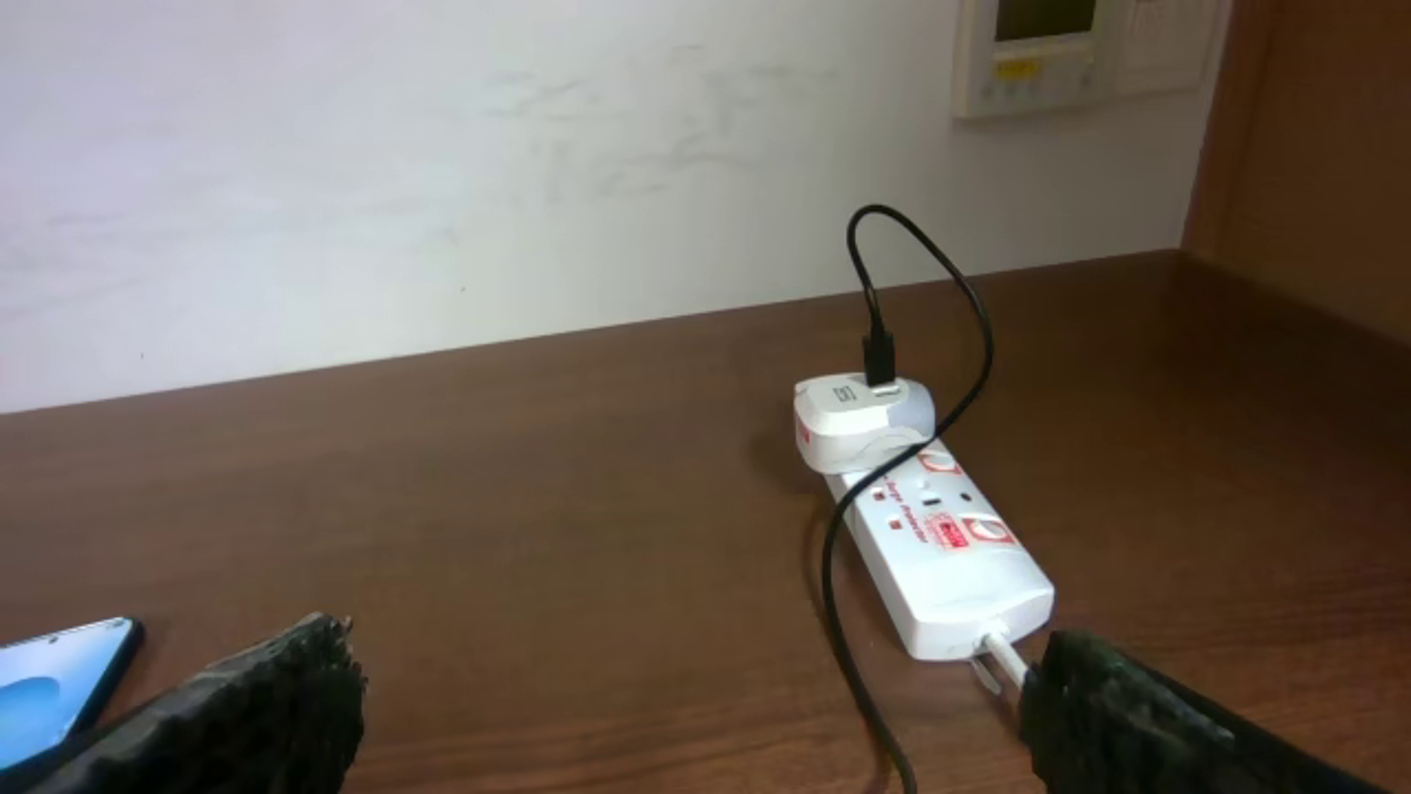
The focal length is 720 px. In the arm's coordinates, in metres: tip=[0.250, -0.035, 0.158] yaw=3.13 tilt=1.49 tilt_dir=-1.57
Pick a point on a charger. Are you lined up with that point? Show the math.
Charger: pixel (880, 351)
Going straight down, the gripper lands: below the image
Error right in the image ≈ 0.083 m
Error up in the image ≈ 0.271 m
Image right, in the arm's axes = (cos(yaw), sin(yaw)) = (cos(3.13), sin(3.13)) = (-1.000, 0.012)
Image up, in the arm's axes = (-sin(yaw), cos(yaw)) = (-0.012, -1.000)
Move = error right × image right + error up × image up = 0.083 × (-1.000, 0.012) + 0.271 × (-0.012, -1.000) = (-0.086, -0.270) m
Goal = tip + move = (0.250, -0.035) + (-0.086, -0.270) = (0.164, -0.305) m
Distance to move = √((-0.086)² + (-0.270)²) = 0.283 m
Lined up (within 0.02 m)? 0.283 ≥ 0.02, so no
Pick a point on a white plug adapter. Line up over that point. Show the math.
White plug adapter: pixel (858, 420)
Going straight down, the gripper lands: below the image
Error right in the image ≈ 0.067 m
Error up in the image ≈ 0.248 m
Image right, in the arm's axes = (cos(yaw), sin(yaw)) = (cos(3.13), sin(3.13)) = (-1.000, 0.012)
Image up, in the arm's axes = (-sin(yaw), cos(yaw)) = (-0.012, -1.000)
Move = error right × image right + error up × image up = 0.067 × (-1.000, 0.012) + 0.248 × (-0.012, -1.000) = (-0.070, -0.247) m
Goal = tip + move = (0.250, -0.035) + (-0.070, -0.247) = (0.180, -0.282) m
Distance to move = √((-0.070)² + (-0.247)²) = 0.257 m
Already lined up (within 0.02 m)? 0.257 ≥ 0.02, so no
